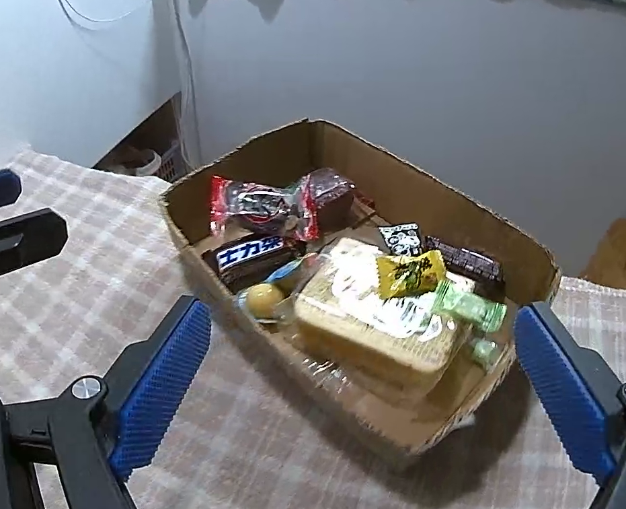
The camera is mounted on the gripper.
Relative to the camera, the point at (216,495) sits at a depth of 217 mm.
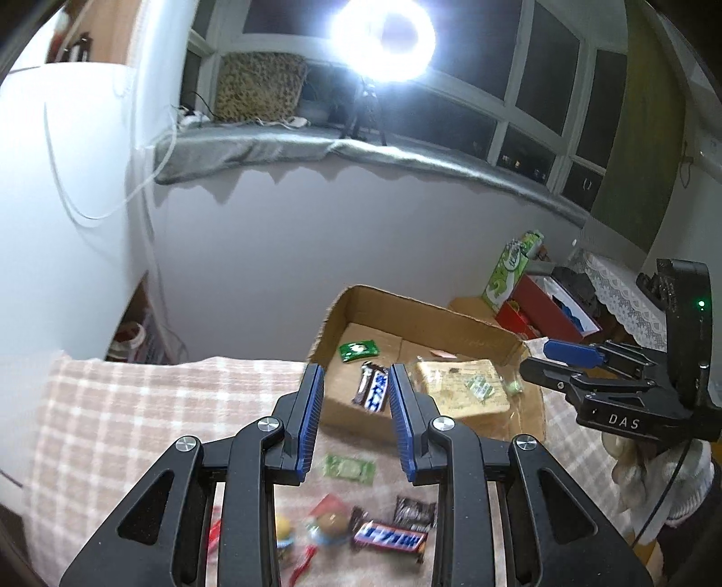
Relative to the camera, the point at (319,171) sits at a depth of 573 mm.
